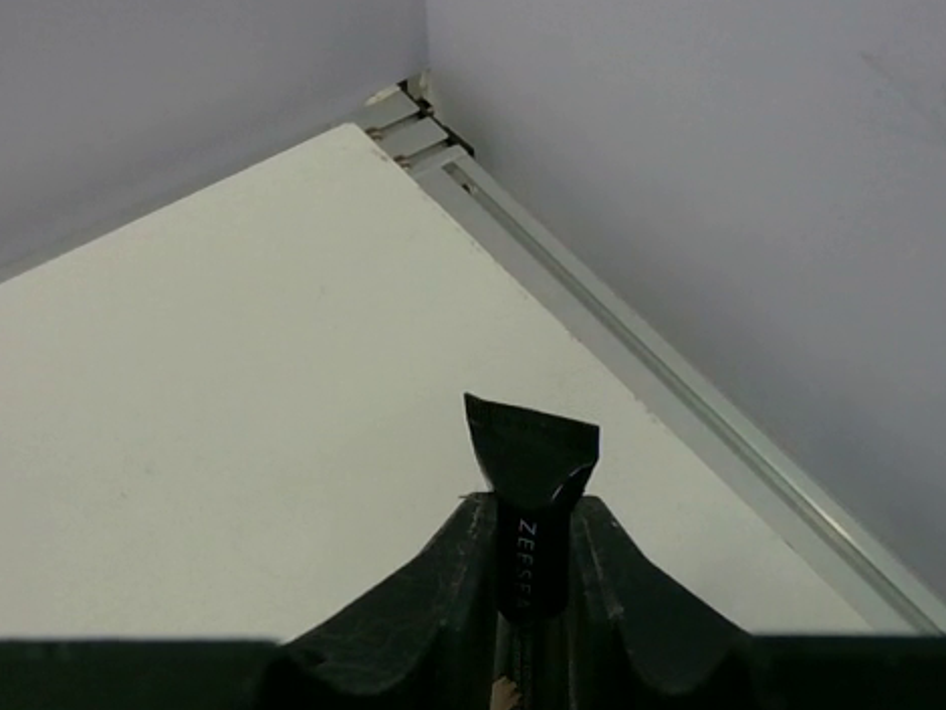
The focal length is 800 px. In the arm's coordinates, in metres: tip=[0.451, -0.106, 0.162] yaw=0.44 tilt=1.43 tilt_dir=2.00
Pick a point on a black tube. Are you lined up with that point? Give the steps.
Black tube: pixel (533, 450)
Where the gripper would land if lowered vertically: (531, 513)
Gap right in the image ≈ 0.000 m
Gap up in the image ≈ 0.007 m
Image right, in the arm's axes = (cos(yaw), sin(yaw)) = (cos(0.44), sin(0.44)) = (0.905, 0.426)
Image up, in the arm's axes = (-sin(yaw), cos(yaw)) = (-0.426, 0.905)
Move = gap right * image right + gap up * image up = 0.000 * (0.905, 0.426) + 0.007 * (-0.426, 0.905) = (-0.003, 0.006) m
Goal = tip + move = (0.451, -0.106) + (-0.003, 0.006) = (0.448, -0.100) m
Distance to move = sqrt((-0.003)^2 + 0.006^2) = 0.007 m
Lined up (within 0.02 m)? 0.007 < 0.02, so yes
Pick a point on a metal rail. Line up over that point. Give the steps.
Metal rail: pixel (660, 378)
Where the gripper would land if lowered vertically: (531, 513)
Gap right in the image ≈ 0.071 m
Gap up in the image ≈ 0.161 m
Image right, in the arm's axes = (cos(yaw), sin(yaw)) = (cos(0.44), sin(0.44)) = (0.905, 0.426)
Image up, in the arm's axes = (-sin(yaw), cos(yaw)) = (-0.426, 0.905)
Move = gap right * image right + gap up * image up = 0.071 * (0.905, 0.426) + 0.161 * (-0.426, 0.905) = (-0.004, 0.176) m
Goal = tip + move = (0.451, -0.106) + (-0.004, 0.176) = (0.447, 0.070) m
Distance to move = sqrt((-0.004)^2 + 0.176^2) = 0.176 m
Already lined up (within 0.02 m)? 0.176 >= 0.02, so no
